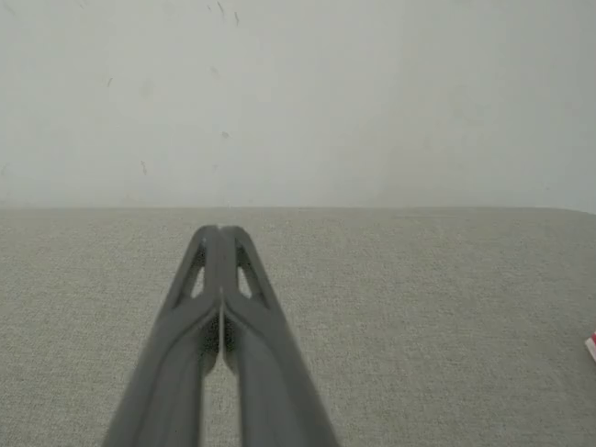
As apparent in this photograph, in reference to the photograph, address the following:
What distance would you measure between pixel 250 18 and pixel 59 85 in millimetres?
274

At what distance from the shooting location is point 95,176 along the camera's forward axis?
634mm

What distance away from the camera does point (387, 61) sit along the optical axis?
0.567 meters

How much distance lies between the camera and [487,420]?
0.839 feet

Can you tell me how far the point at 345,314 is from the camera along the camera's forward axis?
0.321 m

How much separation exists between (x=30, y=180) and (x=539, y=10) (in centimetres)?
70.1

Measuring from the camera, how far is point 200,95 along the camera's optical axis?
0.583 m

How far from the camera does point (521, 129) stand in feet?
1.987

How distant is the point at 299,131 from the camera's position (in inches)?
23.82

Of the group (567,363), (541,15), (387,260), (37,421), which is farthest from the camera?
(541,15)

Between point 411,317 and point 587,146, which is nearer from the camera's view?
point 411,317

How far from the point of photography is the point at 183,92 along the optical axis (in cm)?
58.1

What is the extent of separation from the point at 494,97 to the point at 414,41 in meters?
0.121

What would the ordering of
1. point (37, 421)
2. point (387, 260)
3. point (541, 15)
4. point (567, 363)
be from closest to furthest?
point (37, 421)
point (567, 363)
point (387, 260)
point (541, 15)

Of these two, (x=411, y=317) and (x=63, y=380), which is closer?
(x=63, y=380)

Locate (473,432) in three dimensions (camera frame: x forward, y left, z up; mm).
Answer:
(248, -89, -108)

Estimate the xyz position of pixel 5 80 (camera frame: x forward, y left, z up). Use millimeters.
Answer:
(570, 400, 199)

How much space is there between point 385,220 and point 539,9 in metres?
0.311

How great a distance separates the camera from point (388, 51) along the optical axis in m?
0.564

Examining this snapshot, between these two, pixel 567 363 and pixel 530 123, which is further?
pixel 530 123

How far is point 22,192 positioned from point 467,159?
2.105 ft

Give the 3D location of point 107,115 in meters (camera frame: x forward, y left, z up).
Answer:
(0.593, 0.260, 0.150)

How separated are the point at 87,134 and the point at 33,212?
15.6cm
